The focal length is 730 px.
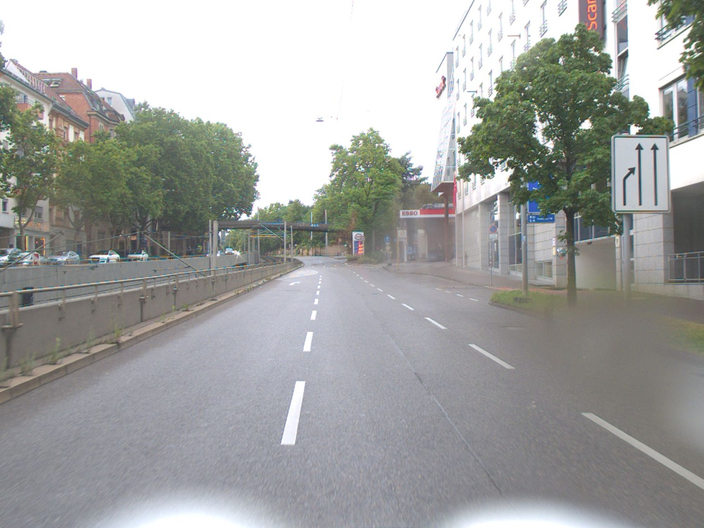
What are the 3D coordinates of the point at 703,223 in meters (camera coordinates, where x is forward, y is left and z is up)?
(27.38, -13.22, 1.44)

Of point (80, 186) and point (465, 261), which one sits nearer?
point (465, 261)

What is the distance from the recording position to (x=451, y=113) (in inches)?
2624

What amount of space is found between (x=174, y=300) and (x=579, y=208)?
11.4 meters

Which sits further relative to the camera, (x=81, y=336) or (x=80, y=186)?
(x=80, y=186)

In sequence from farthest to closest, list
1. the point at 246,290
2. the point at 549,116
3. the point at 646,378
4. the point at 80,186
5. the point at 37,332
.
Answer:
1. the point at 80,186
2. the point at 246,290
3. the point at 549,116
4. the point at 37,332
5. the point at 646,378

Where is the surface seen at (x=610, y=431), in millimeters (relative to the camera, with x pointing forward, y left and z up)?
(6519, -2309, -1420)

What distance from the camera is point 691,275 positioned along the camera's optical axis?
27597 mm

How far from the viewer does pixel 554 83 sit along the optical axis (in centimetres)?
1865

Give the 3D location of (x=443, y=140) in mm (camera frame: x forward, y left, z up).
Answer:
(69061, -8655, 11126)

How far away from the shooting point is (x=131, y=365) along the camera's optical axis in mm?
10065

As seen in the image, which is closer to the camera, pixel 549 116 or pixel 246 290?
pixel 549 116

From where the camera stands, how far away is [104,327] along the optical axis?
507 inches

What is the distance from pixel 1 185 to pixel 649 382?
2558 inches

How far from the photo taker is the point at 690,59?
33.4 feet

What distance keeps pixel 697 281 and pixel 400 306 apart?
9789mm

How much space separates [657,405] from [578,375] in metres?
1.81

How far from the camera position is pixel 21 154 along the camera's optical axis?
7668cm

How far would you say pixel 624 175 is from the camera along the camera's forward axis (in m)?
15.6

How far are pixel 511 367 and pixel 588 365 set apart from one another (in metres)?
1.16

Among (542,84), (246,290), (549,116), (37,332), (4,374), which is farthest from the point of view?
(246,290)

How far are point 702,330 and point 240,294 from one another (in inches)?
706

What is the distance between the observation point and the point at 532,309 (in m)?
20.1
